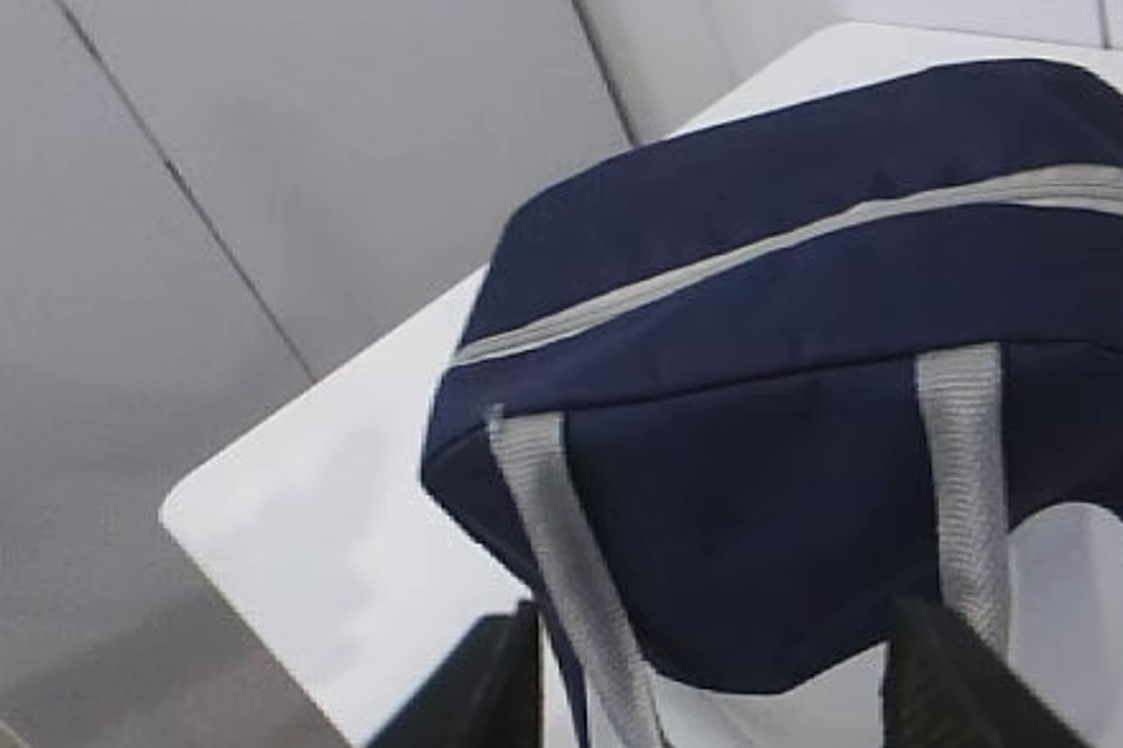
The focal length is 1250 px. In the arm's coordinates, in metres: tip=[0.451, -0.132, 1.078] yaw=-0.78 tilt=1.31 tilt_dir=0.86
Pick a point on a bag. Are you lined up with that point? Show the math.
Bag: at (866, 389)
Spot straight below the gripper: below the picture
Error right in the picture ≈ 0.016 m
Error up in the picture ≈ 0.157 m
Picture right, in the arm's axes = (cos(yaw), sin(yaw)) = (cos(-0.78), sin(-0.78)) = (0.711, -0.703)
Picture up, in the arm's axes = (-sin(yaw), cos(yaw)) = (0.703, 0.711)
Move = error right * picture right + error up * picture up = 0.016 * (0.711, -0.703) + 0.157 * (0.703, 0.711) = (0.122, 0.100) m
Target = tip + move = (0.451, -0.132) + (0.122, 0.100) = (0.573, -0.032) m
Distance to move = sqrt(0.122^2 + 0.100^2) = 0.158 m
Lined up (within 0.02 m)? 0.158 >= 0.02, so no
